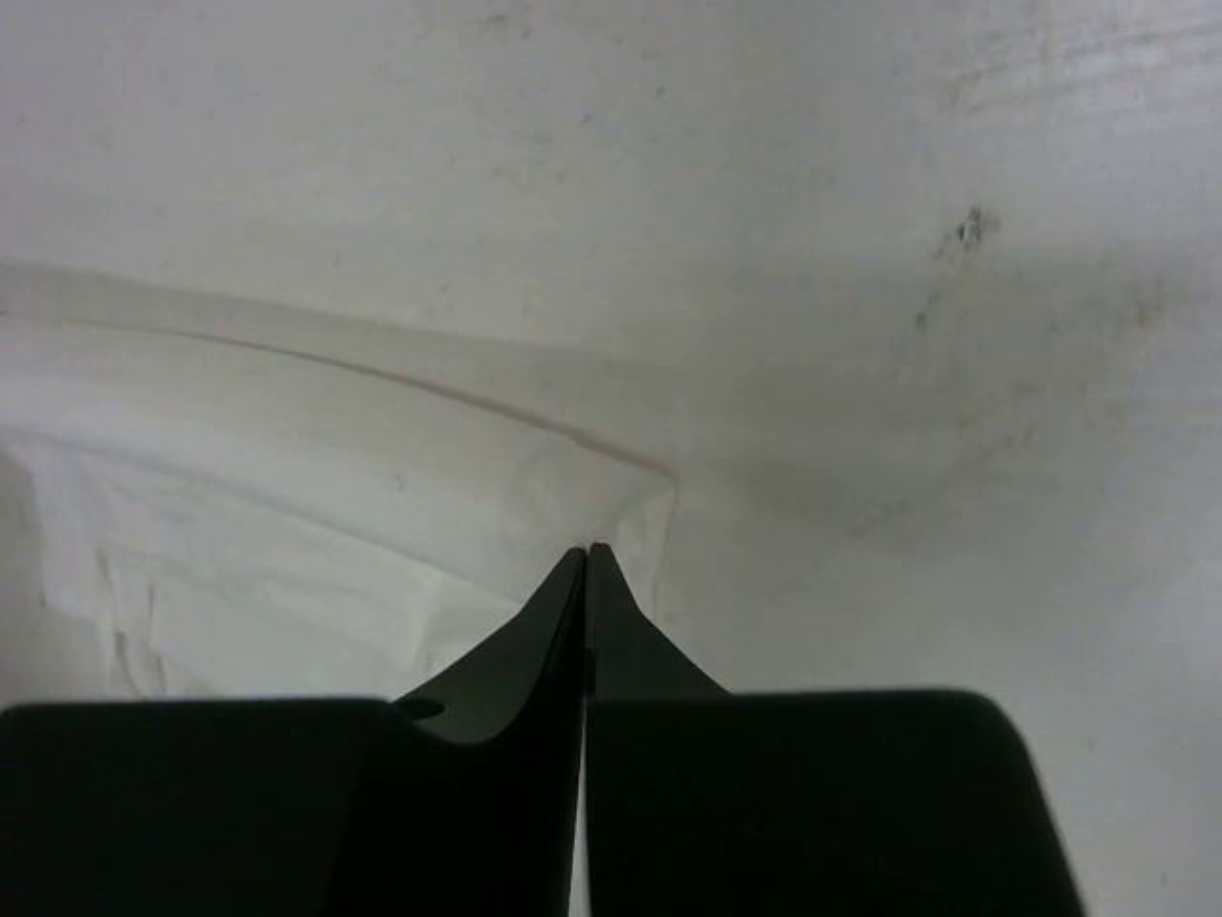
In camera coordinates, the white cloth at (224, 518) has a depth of 290 millimetres.
